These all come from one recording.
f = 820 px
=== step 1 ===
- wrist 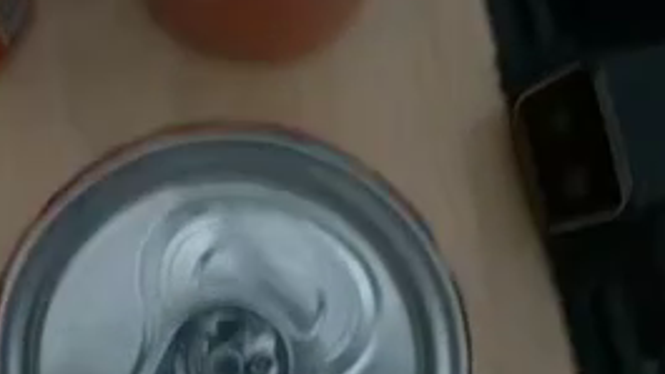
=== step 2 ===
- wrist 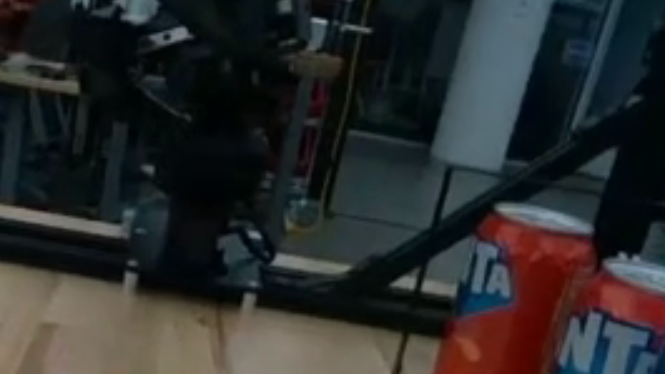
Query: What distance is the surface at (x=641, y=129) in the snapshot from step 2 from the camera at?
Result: 30.0 in
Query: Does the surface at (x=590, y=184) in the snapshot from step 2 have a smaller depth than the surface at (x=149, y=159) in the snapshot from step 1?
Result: No
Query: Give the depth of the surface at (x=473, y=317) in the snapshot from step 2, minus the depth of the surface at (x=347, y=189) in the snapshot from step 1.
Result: 15.1 in
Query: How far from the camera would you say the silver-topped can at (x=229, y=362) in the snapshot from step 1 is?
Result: 3.7 in
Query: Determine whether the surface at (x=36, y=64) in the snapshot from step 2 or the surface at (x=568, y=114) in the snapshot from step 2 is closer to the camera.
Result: The surface at (x=36, y=64) in the snapshot from step 2
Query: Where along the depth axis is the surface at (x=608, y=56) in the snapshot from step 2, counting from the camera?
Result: 221.8 in
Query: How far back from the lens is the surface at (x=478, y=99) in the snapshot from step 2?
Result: 212.0 in
